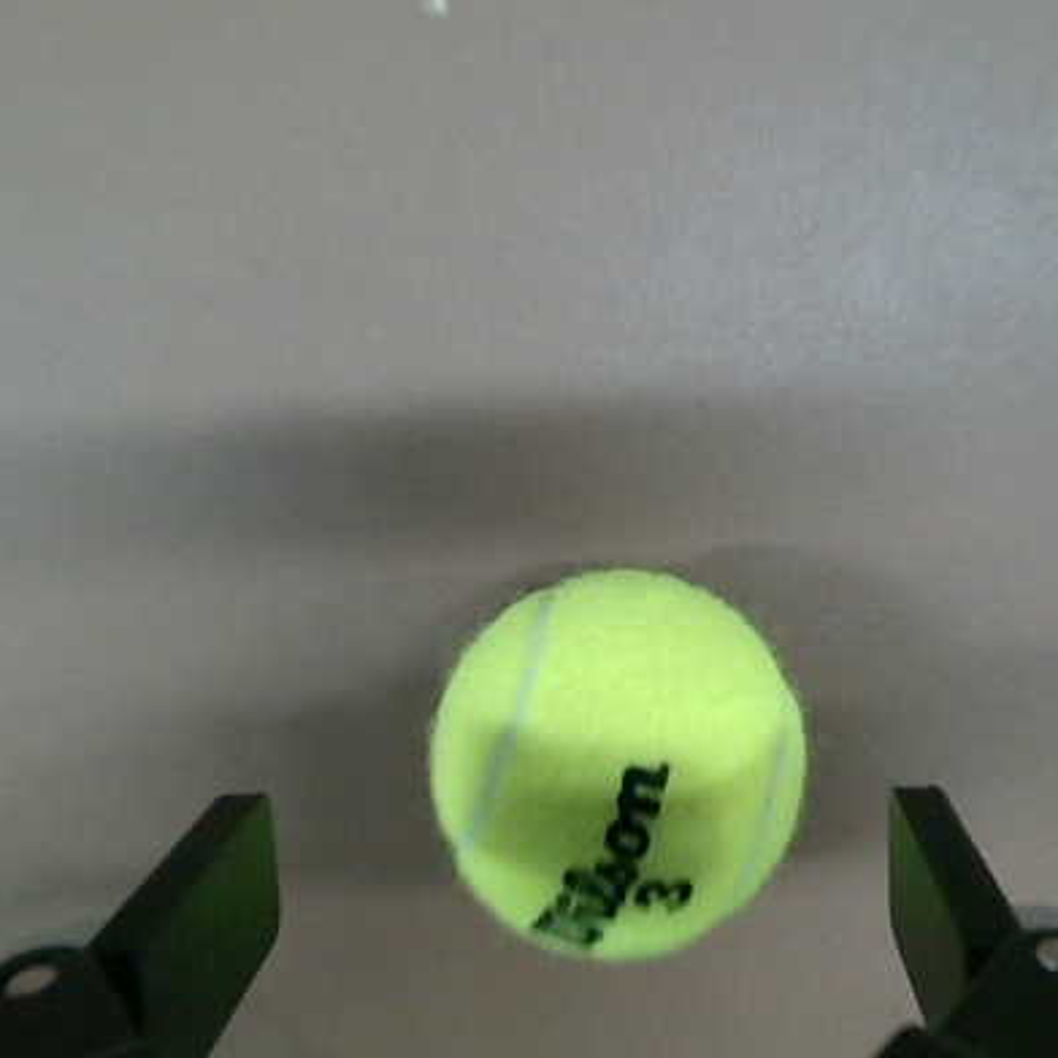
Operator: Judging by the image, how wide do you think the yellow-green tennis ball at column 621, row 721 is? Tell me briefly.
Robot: Close to 2.6 inches.
